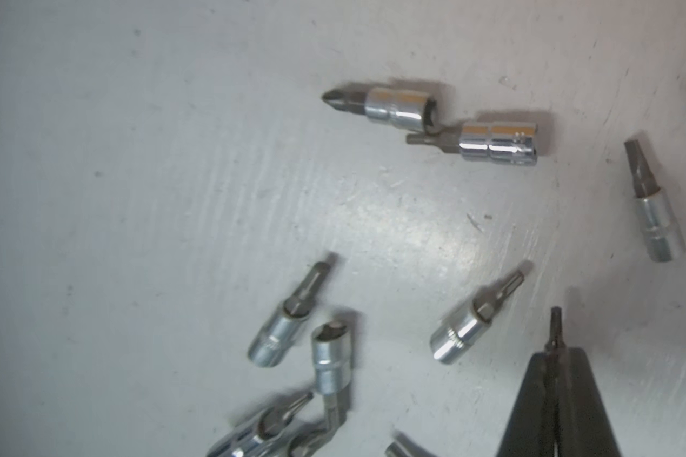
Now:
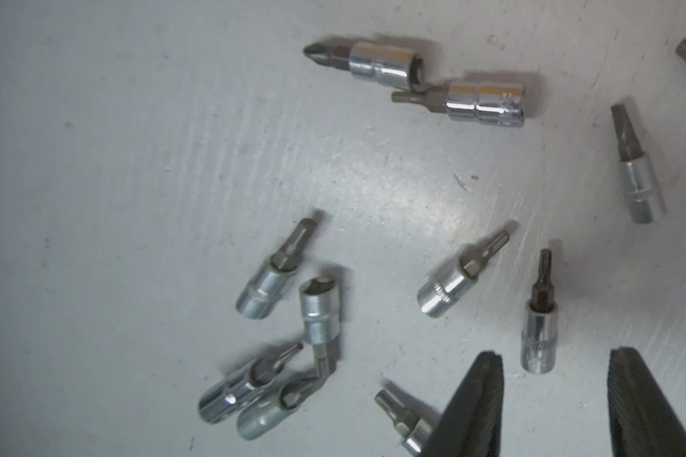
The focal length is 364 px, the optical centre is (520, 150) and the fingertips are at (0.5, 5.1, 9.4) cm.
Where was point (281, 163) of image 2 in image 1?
[297, 206]
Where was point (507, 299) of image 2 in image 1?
[522, 344]
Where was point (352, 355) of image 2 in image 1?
[363, 405]
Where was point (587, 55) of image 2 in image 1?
[599, 92]
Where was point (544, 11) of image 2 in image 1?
[555, 50]
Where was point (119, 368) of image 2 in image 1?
[129, 419]
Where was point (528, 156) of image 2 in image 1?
[542, 194]
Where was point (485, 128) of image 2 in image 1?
[498, 167]
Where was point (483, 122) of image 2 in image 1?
[496, 161]
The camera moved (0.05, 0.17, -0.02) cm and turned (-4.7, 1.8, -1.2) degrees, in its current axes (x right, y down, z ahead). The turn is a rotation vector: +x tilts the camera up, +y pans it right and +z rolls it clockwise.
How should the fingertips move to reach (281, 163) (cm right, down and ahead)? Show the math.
In image 1: (297, 206)
Lens distortion: small
Corrected for the turn = (297, 206) rotated by (4.7, -1.8, 1.2) degrees = (282, 172)
Parallax in y = 172 − 163 = 9 px, too small to triangulate
Depth ≈ 11.2 cm
Right of the camera = (x − centre x) × depth ÷ focal length = (281 − 520) × 11.2 ÷ 364 = -7.4 cm
Down from the camera = (y − centre y) × depth ÷ focal length = (163 − 150) × 11.2 ÷ 364 = 0.4 cm
From the fingertips = (right, down, depth) − fingertips = (-7.4, 0.4, 11.2) − (0.5, 5.1, 9.4) = (-7.9, -4.7, 1.8) cm
Between the fingers? no
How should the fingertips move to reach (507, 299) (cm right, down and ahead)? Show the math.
In image 1: (522, 344)
Lens distortion: small
Corrected for the turn = (522, 344) rotated by (4.7, -1.8, 1.2) degrees = (507, 307)
Parallax in y = 307 − 299 = 8 px, too small to triangulate
Depth ≈ 12.1 cm
Right of the camera ≈ -0.4 cm
Down from the camera ≈ 4.6 cm
From the fingertips = (right, down, depth) − fingertips = (-0.4, 4.6, 12.1) − (0.5, 5.1, 9.4) = (-0.9, -0.5, 2.7) cm
Between the fingers? no
